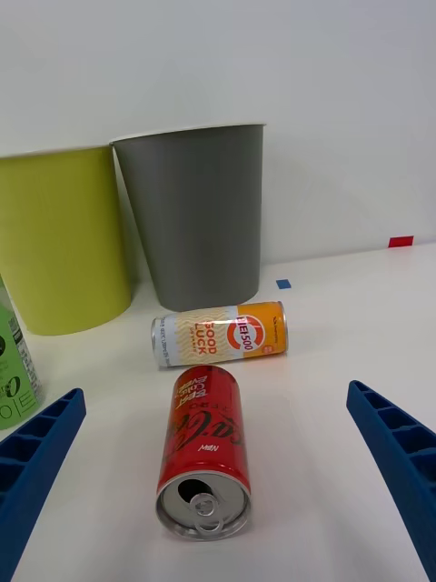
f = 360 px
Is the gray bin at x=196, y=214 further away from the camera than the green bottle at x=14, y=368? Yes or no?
Yes
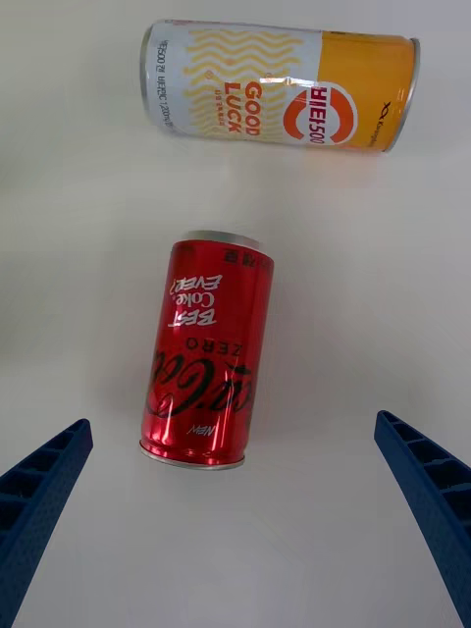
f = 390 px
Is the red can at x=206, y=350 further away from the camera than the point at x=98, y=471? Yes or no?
No
